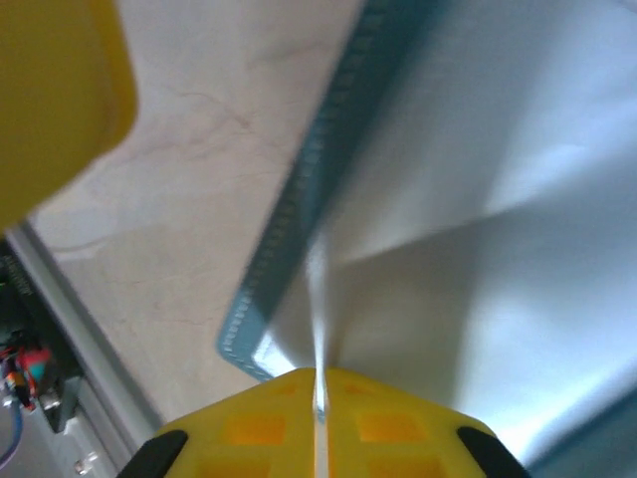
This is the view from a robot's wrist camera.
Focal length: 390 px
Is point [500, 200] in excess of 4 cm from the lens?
Yep.
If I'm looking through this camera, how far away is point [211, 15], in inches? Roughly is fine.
Approx. 5 in.
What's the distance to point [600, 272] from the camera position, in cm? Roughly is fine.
Approx. 7 cm.
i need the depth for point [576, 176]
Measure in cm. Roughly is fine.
Approx. 7 cm.
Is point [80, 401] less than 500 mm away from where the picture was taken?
Yep.
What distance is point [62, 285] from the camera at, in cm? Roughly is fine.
Approx. 25 cm.
